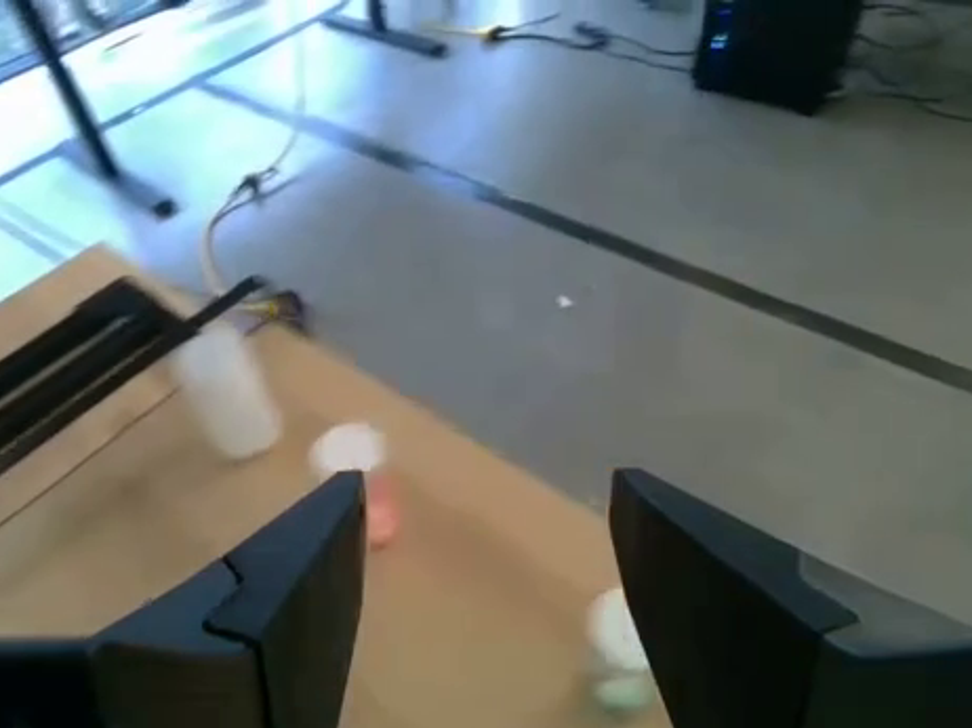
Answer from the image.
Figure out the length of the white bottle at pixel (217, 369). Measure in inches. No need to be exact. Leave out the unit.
3
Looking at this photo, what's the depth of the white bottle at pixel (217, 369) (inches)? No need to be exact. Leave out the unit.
12
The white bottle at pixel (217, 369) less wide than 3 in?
yes
